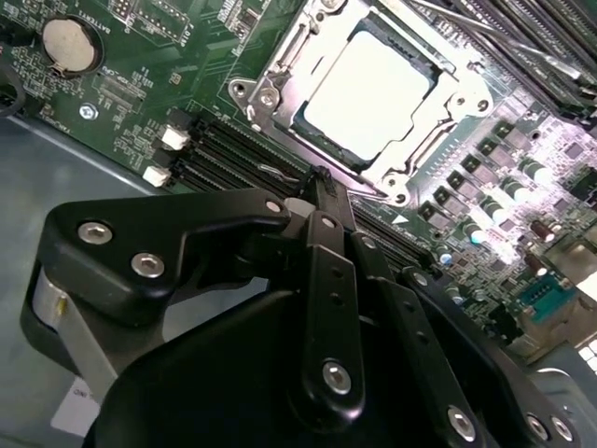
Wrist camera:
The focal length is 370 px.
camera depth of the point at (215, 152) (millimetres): 175
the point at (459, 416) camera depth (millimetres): 68
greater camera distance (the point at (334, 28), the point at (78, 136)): point at (78, 136)
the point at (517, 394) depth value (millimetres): 85
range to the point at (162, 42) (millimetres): 155
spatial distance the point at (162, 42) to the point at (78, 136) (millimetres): 62
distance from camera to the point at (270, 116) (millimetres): 166
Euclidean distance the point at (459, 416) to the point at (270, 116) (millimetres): 136
